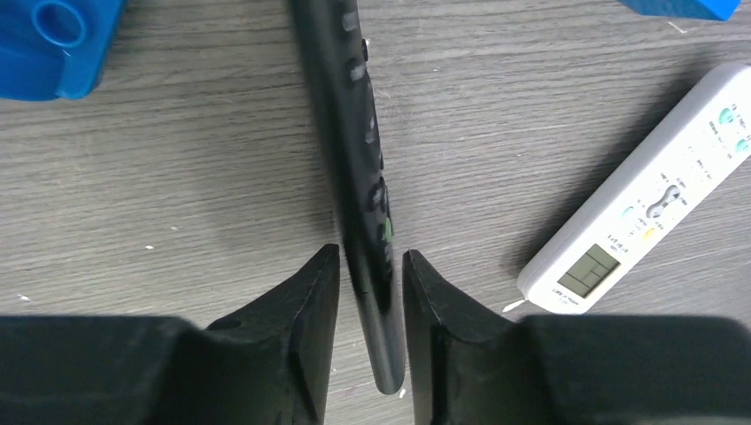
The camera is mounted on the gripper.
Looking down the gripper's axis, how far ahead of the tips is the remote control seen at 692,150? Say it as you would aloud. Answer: Four centimetres
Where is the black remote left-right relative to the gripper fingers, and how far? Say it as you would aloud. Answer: Left by one centimetre
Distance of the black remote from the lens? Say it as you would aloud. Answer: Ten centimetres
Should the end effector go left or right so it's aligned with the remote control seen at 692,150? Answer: Right
